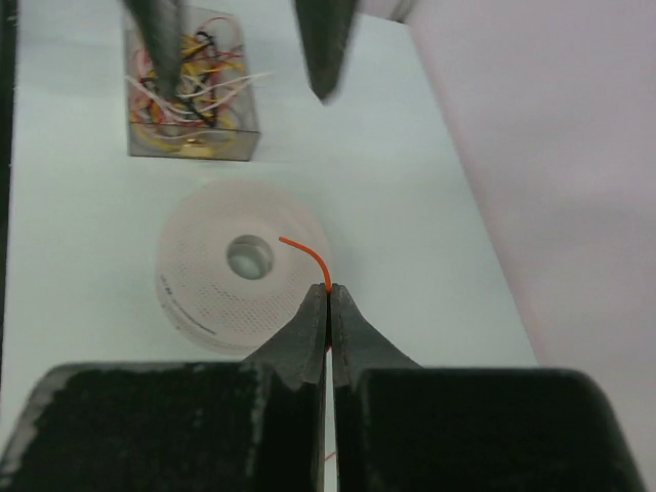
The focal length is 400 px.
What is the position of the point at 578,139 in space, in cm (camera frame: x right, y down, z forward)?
(36.5, -16.1, 58.9)

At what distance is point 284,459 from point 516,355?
0.678 metres

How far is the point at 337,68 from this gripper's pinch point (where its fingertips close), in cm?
9.1

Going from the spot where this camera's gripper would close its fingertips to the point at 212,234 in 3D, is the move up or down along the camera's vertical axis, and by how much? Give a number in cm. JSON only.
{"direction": "up", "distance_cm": 3.3}

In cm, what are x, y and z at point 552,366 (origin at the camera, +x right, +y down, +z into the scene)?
(35.6, 19.1, 64.2)

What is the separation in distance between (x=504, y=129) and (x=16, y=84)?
722 mm

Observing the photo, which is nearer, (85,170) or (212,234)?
(212,234)

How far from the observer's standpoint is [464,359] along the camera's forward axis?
0.595 meters

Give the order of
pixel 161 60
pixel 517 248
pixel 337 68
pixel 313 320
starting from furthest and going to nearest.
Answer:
1. pixel 517 248
2. pixel 337 68
3. pixel 161 60
4. pixel 313 320

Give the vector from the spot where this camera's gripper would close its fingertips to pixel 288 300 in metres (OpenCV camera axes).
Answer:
(-0.048, 0.042, 0.301)

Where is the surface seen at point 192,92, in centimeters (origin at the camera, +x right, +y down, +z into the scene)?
(-19.8, -21.9, 56.1)

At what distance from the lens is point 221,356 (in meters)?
0.459

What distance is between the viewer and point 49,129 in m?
0.484

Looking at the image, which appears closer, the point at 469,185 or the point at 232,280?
the point at 232,280

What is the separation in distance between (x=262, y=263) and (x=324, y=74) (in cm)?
35.9

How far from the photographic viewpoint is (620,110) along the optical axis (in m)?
0.538

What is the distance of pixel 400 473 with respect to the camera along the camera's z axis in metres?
0.029

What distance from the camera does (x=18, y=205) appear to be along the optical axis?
43.8 cm

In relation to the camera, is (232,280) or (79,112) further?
(79,112)

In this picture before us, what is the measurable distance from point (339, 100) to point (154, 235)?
40.6 cm

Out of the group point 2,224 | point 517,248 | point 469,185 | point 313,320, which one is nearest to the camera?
point 313,320

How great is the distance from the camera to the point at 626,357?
0.548 meters

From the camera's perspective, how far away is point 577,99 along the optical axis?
58.6 cm

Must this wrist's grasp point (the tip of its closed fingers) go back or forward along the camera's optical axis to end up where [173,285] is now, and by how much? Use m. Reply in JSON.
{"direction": "forward", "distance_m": 0.257}

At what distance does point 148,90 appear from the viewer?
0.513m

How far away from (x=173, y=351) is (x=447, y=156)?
59.1cm

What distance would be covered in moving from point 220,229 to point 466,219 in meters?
0.455
